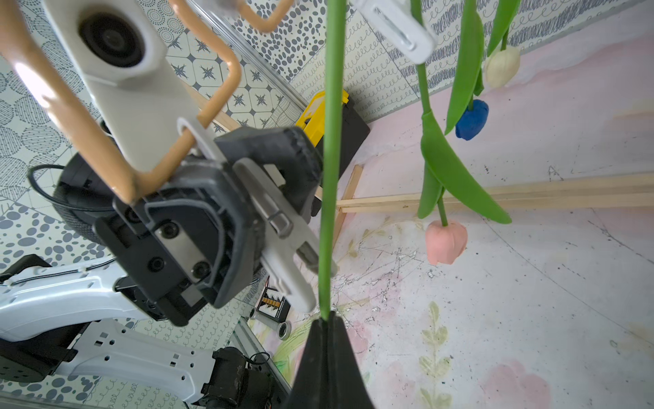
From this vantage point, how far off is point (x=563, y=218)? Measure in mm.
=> Approx. 271 millimeters
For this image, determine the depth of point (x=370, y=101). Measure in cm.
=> Approx. 75 centimeters
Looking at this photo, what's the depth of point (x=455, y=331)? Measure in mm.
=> Approx. 294 millimeters
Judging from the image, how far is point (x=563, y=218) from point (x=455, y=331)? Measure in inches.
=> Approx. 7 inches
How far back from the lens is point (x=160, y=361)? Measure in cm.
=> Approx. 37 centimeters
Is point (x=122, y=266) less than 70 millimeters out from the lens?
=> No
